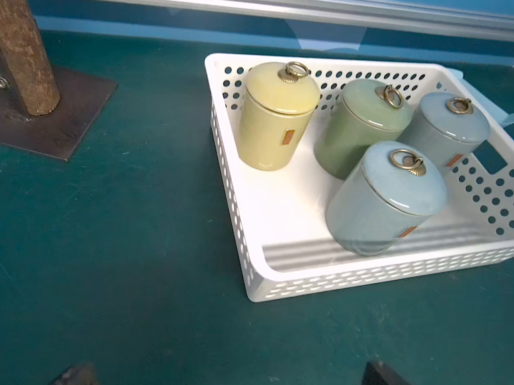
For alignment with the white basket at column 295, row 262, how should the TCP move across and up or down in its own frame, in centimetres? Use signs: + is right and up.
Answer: [6.5, -8.3]
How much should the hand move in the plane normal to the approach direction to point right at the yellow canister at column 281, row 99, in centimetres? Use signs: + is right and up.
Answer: [5.0, 5.5]
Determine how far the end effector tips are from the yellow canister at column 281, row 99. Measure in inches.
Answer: 9.3
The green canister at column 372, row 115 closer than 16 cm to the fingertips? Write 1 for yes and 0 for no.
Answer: 0
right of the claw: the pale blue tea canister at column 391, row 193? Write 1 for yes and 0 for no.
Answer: 1
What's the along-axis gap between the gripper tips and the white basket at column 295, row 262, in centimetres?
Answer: 16.5
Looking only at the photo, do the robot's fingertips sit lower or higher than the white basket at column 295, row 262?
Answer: lower
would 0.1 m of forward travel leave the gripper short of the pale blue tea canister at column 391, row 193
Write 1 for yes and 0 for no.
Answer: 1
